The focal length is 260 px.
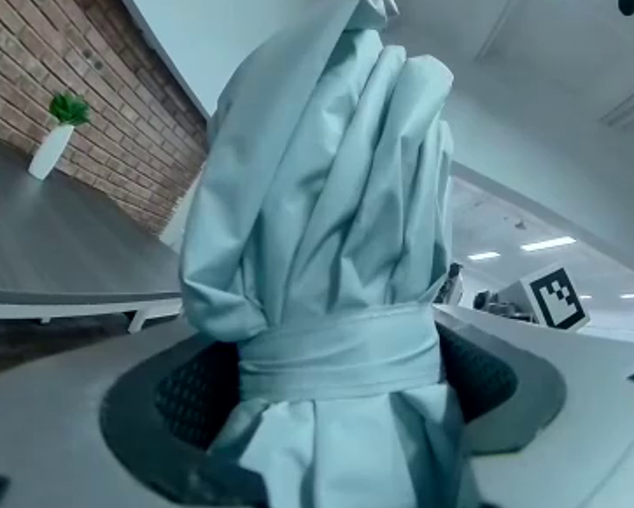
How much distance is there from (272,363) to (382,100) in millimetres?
97

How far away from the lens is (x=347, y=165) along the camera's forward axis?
80mm

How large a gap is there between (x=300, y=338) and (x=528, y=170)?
8.036ft

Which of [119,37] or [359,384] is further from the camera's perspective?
[119,37]

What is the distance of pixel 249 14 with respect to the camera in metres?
1.046

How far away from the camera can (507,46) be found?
4.904 ft

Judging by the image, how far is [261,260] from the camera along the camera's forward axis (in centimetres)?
8.5

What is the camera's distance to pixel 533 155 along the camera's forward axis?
1.690 meters

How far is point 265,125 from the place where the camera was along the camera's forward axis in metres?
0.075

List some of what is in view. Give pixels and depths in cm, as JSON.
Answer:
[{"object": "umbrella", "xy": [326, 249], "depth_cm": 8.6}]

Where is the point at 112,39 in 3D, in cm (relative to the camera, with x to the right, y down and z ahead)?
(-85.3, -77.9, 68.6)

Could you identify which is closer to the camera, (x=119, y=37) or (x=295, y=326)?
(x=295, y=326)

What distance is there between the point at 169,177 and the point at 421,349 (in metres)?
1.800

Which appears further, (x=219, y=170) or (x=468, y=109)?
(x=468, y=109)

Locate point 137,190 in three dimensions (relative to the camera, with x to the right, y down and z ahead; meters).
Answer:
(-1.029, -0.312, 1.338)

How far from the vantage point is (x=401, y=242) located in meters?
0.084

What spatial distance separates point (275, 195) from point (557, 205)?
2.567m

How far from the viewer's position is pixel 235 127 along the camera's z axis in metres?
0.078
